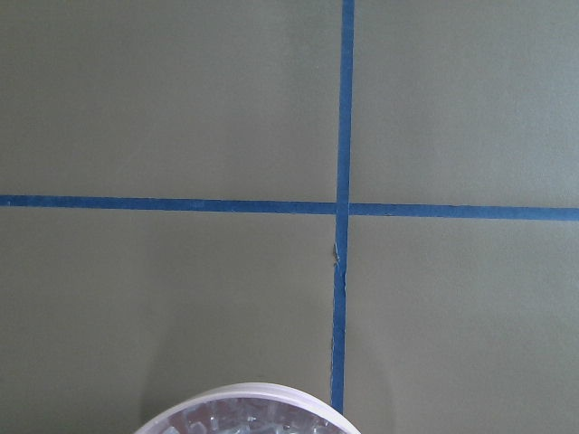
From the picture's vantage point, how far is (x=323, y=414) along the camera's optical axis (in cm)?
24.5

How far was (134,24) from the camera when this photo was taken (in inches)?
14.41

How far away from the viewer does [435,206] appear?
344mm

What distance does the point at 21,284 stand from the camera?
0.363 metres

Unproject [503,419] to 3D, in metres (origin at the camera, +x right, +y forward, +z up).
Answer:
(0.171, 0.334, -0.164)

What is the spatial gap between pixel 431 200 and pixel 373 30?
0.151 meters

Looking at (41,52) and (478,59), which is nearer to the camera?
(478,59)

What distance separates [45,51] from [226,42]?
0.163m

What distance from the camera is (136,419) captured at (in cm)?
35.2

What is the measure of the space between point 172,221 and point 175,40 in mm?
158

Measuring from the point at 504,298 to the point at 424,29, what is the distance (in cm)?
23.2

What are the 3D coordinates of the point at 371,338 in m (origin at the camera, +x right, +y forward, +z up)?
(0.066, 0.343, -0.101)

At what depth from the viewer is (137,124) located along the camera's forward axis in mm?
362

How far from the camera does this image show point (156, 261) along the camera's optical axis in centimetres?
35.7

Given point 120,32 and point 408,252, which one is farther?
point 120,32

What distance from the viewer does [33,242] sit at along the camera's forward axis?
0.364 meters

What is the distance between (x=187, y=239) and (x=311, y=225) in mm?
106

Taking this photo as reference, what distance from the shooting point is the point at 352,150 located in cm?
35.0

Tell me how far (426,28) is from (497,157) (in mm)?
123

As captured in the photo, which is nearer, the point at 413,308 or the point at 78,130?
the point at 413,308

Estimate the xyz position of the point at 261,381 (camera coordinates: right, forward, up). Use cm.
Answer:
(-2.4, 34.7, -13.7)
